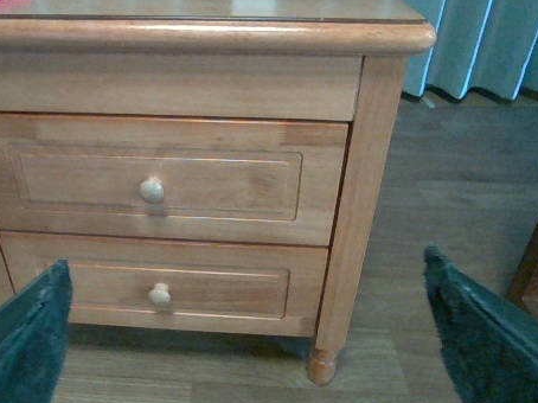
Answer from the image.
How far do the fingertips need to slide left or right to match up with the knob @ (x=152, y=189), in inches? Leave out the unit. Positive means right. -2.3
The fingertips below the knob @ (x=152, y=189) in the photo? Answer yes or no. yes
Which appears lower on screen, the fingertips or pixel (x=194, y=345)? pixel (x=194, y=345)
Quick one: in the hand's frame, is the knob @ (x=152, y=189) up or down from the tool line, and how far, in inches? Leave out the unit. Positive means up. -7.1
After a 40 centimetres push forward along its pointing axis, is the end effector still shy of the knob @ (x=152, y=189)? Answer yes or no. no
